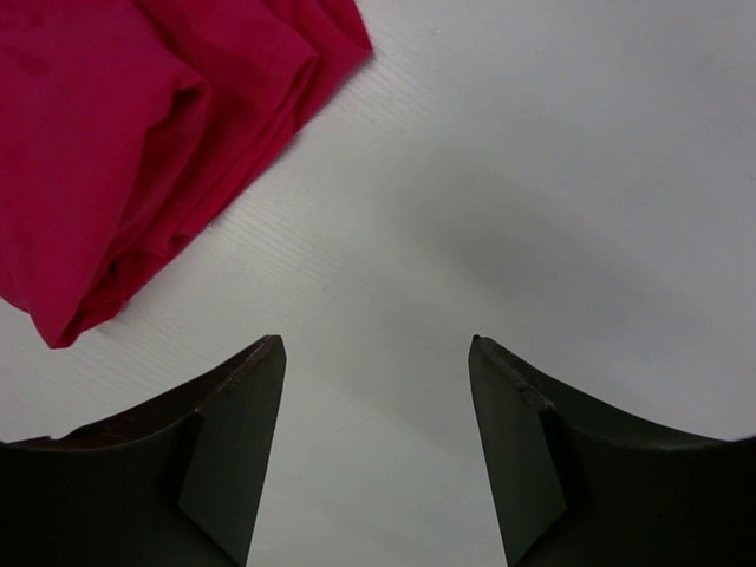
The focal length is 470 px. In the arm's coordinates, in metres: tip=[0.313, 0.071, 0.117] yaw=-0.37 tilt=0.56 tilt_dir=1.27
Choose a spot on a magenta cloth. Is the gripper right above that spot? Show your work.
Magenta cloth: pixel (145, 109)
Going straight down, the gripper lands at: (386, 258)
Gap right in the picture ≈ -0.089 m
Gap up in the picture ≈ 0.077 m
Picture right, in the arm's axes = (cos(yaw), sin(yaw)) = (cos(-0.37), sin(-0.37)) = (0.932, -0.362)
Picture up, in the arm's axes = (-sin(yaw), cos(yaw)) = (0.362, 0.932)
Move = gap right × picture right + gap up × picture up = -0.089 × (0.932, -0.362) + 0.077 × (0.362, 0.932) = (-0.055, 0.104) m
New position = tip + move = (0.313, 0.071) + (-0.055, 0.104) = (0.258, 0.175) m
Length of the move = √((-0.055)² + 0.104²) = 0.118 m
Lined up (within 0.02 m)? 0.118 ≥ 0.02, so no
